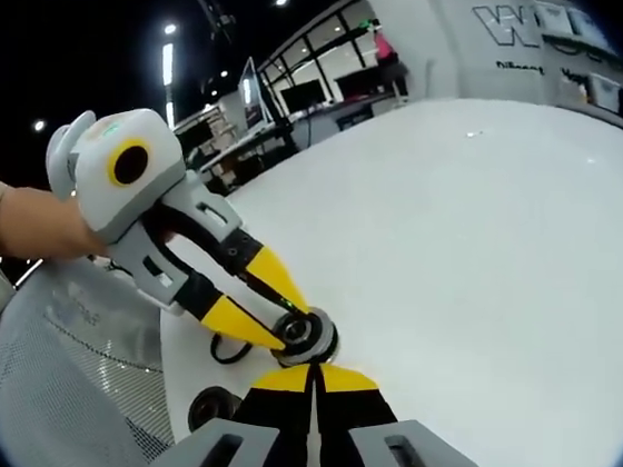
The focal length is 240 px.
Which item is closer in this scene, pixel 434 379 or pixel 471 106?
pixel 434 379

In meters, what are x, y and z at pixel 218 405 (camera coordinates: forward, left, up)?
(0.101, 0.054, -0.098)

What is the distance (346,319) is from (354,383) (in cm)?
6.9

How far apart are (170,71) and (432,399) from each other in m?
3.509

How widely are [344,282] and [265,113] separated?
0.610 m

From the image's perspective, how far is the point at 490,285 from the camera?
0.118m

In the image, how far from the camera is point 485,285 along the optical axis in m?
0.120

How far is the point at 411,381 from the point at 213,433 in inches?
3.85

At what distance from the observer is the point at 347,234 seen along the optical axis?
0.756 ft

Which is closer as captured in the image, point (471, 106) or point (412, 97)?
point (471, 106)

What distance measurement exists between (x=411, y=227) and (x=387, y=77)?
7.663 feet

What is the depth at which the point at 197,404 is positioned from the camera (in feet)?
0.347

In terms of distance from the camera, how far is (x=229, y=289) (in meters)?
0.231

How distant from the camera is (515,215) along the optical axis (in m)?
0.152

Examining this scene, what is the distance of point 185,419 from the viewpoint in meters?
0.114

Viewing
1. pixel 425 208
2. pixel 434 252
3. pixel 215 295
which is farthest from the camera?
pixel 425 208

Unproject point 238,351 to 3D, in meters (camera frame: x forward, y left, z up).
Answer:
(0.158, 0.056, -0.090)

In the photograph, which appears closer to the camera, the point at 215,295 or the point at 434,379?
the point at 434,379

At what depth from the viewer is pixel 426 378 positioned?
0.307ft

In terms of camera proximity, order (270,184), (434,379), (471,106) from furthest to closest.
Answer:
(471,106)
(270,184)
(434,379)

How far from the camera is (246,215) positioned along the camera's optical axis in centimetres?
39.9

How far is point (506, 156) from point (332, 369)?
354 millimetres

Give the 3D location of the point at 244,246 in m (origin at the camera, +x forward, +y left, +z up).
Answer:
(0.137, 0.040, -0.007)
